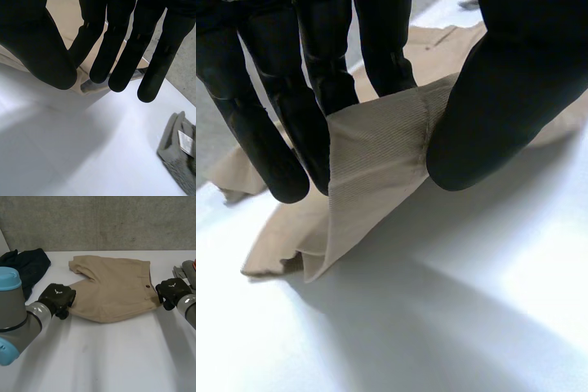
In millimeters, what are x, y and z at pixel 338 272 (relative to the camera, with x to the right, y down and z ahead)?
(-43, 61, 253)

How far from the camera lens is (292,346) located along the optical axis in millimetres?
221

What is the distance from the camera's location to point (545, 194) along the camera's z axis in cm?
23.7

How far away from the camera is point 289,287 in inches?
10.40

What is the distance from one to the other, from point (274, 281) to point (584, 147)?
10.81 inches

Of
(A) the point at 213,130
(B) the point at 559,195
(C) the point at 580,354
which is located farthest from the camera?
(A) the point at 213,130

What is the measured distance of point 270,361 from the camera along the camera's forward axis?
0.219 metres

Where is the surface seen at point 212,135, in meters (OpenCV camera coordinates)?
(-0.335, -0.113, 0.574)

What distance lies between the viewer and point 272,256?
0.972ft

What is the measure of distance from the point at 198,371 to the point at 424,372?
180 mm

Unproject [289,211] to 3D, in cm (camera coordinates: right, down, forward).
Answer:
(-11.1, 1.6, 34.1)

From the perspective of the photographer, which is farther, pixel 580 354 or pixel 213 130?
pixel 213 130

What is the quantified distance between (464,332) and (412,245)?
0.077 metres

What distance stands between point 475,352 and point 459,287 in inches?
1.61

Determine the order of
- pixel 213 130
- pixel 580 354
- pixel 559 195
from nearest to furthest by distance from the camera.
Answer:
pixel 580 354 < pixel 559 195 < pixel 213 130

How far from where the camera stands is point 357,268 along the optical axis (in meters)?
0.250

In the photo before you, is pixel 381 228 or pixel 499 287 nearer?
pixel 499 287

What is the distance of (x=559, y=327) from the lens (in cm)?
17.6

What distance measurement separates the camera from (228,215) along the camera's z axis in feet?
1.374

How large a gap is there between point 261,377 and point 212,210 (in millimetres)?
321

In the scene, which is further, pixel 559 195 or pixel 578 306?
pixel 559 195

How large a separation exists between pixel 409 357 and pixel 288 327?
9.9 cm

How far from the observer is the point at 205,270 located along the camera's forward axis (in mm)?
335
